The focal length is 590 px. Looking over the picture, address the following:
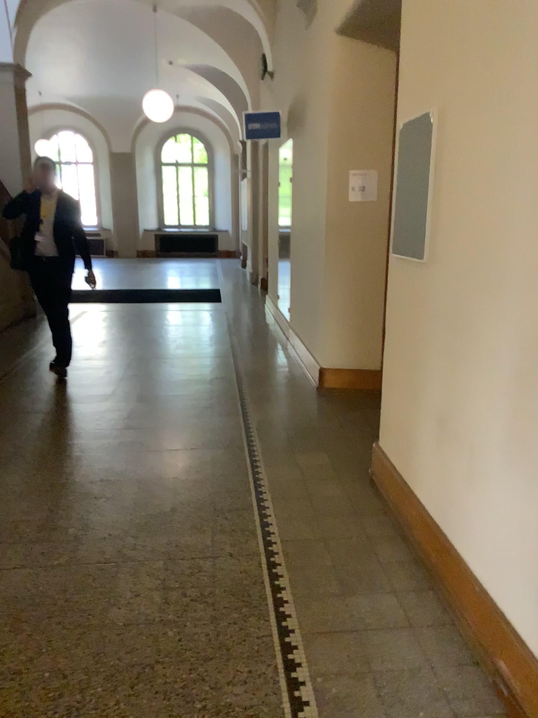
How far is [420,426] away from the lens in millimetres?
2572

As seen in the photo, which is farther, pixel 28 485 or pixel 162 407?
pixel 162 407

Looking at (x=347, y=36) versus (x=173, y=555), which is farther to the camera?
(x=347, y=36)

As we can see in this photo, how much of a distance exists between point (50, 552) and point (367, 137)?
3.48 metres

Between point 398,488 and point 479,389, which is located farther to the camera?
point 398,488

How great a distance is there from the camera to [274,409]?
4.40 m

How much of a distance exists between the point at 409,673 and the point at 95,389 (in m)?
3.54

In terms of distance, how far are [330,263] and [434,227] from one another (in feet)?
7.38

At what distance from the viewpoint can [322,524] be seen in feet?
9.17

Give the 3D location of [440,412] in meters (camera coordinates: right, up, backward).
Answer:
(0.68, -0.24, -2.33)

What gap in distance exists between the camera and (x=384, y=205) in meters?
4.53

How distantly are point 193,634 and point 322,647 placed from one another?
448 millimetres

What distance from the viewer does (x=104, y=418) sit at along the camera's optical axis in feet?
13.8

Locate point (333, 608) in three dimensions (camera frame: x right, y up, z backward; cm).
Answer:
(24, -95, -219)

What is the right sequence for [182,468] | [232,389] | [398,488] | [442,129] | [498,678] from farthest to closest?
[232,389], [182,468], [398,488], [442,129], [498,678]

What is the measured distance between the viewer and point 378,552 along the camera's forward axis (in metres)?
2.57

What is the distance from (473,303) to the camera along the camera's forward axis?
2.01 metres

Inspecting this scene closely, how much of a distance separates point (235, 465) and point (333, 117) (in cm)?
264

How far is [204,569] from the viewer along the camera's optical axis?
8.00 feet

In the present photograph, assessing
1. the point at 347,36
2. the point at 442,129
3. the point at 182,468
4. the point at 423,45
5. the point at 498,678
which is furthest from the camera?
the point at 347,36

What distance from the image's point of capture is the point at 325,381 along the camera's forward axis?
4883mm

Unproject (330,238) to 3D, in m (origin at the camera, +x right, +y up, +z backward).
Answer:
(0.48, 0.87, -4.57)

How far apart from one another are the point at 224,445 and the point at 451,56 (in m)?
2.48
